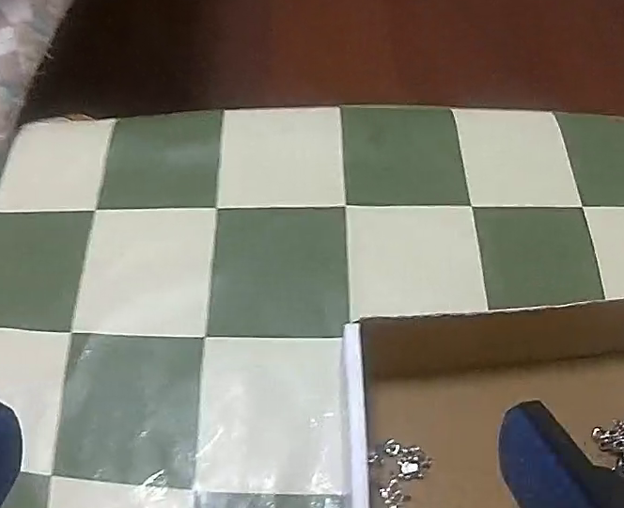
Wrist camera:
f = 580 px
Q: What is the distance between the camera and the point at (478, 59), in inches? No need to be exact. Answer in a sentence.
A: The range from the camera to the point at (478, 59) is 41 inches.
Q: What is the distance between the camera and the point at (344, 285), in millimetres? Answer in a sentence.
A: The point at (344, 285) is at a depth of 314 millimetres.
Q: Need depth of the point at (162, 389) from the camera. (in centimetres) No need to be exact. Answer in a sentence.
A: The point at (162, 389) has a depth from the camera of 28 centimetres.
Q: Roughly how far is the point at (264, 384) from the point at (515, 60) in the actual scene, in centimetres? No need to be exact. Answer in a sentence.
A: The segment joining the point at (264, 384) and the point at (515, 60) has a length of 98 centimetres.
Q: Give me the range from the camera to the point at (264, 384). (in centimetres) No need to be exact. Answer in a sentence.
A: From the lens, the point at (264, 384) is about 29 centimetres away.
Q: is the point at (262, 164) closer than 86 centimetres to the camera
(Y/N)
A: Y
